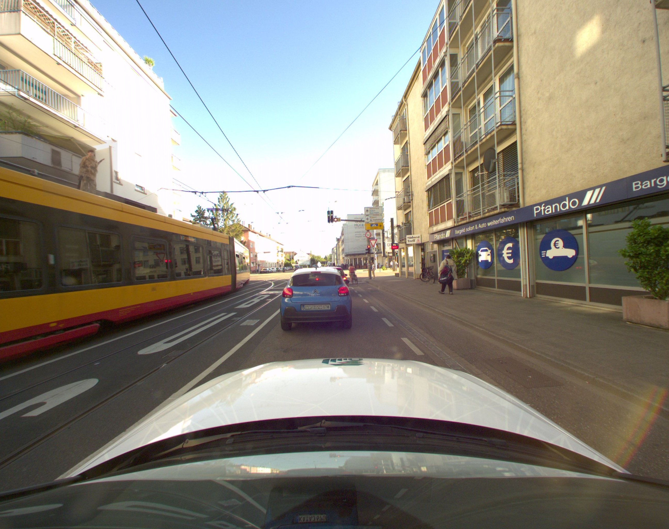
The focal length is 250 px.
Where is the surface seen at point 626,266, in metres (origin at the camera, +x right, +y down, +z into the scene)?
(5.63, 0.07, 4.91)

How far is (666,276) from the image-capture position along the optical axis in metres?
4.36

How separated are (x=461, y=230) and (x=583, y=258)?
515cm

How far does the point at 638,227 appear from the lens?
4638mm

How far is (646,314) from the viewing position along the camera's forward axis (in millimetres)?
4496

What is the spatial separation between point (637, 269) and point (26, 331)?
35.4ft

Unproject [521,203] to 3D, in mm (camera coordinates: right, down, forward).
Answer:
(6000, -1924, 8247)

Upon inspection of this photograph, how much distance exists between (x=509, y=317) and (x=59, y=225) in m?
9.64

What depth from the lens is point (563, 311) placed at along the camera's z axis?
6.01 m

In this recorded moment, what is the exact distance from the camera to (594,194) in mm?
5667

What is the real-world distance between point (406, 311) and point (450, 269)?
334cm

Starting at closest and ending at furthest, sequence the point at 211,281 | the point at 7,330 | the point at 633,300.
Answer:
the point at 7,330 → the point at 633,300 → the point at 211,281

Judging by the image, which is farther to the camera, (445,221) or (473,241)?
(445,221)

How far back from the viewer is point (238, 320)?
733 cm

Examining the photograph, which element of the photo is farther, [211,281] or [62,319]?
[211,281]

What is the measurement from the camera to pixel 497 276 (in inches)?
388

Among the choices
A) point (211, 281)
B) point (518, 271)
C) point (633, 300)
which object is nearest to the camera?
point (633, 300)

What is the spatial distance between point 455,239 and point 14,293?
1452 cm

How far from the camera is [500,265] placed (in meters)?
9.73

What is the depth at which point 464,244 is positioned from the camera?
12093 mm

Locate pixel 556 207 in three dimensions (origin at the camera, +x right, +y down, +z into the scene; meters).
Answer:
(5.74, -1.44, 6.61)

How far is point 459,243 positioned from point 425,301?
5.28 meters

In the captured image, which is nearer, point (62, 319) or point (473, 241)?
point (62, 319)
